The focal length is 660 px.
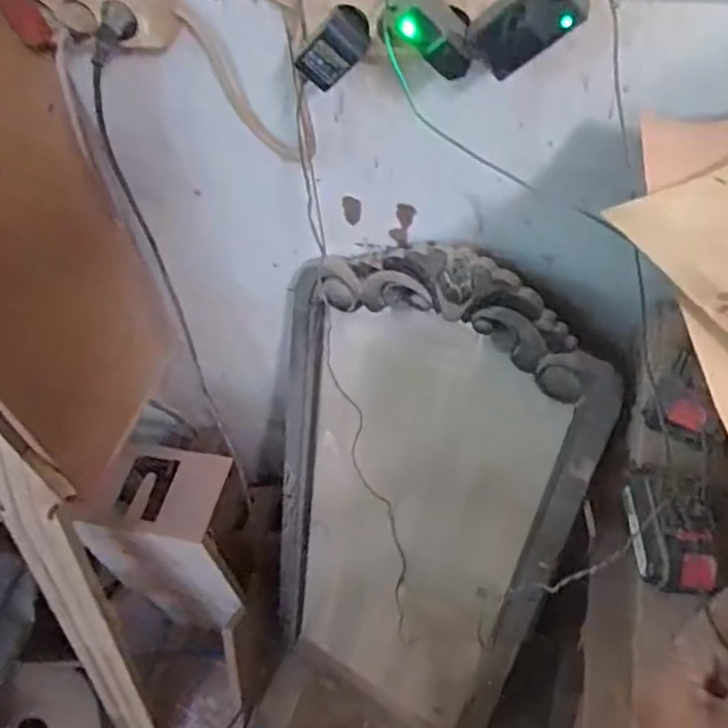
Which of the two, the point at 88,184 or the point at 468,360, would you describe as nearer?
the point at 88,184

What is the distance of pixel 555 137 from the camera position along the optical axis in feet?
2.10

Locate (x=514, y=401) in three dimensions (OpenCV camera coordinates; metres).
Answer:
(0.347, 0.086, 1.537)

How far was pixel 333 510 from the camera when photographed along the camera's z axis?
4.079ft

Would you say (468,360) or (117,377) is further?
(468,360)

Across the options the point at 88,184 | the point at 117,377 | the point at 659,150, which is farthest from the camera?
the point at 117,377

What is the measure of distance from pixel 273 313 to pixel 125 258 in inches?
9.79

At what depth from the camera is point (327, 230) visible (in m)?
0.82

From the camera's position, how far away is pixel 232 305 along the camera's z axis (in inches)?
41.55

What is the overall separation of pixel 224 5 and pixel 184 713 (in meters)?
1.28

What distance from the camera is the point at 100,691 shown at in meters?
1.17

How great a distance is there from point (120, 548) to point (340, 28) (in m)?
0.90

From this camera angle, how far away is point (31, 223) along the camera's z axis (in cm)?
76.4

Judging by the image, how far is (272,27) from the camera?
63.8 cm

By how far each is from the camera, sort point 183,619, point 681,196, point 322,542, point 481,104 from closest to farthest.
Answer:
point 681,196, point 481,104, point 322,542, point 183,619

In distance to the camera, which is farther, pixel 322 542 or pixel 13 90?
pixel 322 542

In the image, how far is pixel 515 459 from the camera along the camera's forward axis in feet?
5.10

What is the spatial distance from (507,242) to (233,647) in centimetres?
94.2

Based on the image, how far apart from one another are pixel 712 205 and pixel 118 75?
564 mm

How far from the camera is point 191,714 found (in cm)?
131.7

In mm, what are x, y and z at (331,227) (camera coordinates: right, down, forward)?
(-40, -169, 812)

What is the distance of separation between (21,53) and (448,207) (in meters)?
0.47

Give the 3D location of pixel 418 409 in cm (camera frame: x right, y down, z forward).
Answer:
(10.9, 9.1, 133.5)
